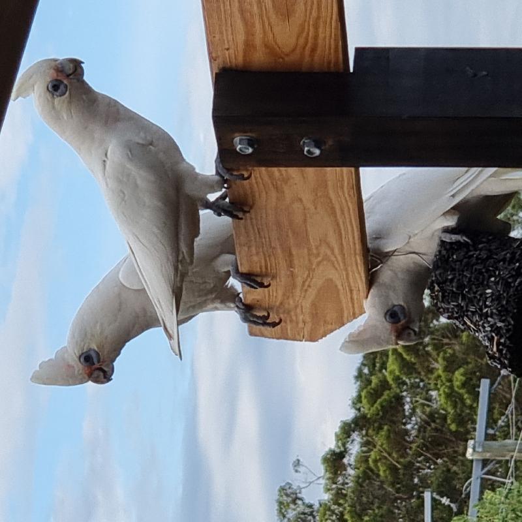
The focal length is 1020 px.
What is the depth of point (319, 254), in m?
1.162
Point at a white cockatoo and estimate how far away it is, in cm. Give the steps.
Location: (131, 178)
Edge pixels: (53, 58), (178, 353)
Size in pixels = sqrt((178 - 53)**2 + (353 - 58)**2) = 320 px
Physical size ~ 36.0 cm
Depth = focal length * physical size / size in pixels = 1020 * 36.0 / 320 = 114.8 cm
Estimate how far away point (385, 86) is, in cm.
95.9
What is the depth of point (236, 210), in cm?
111.5
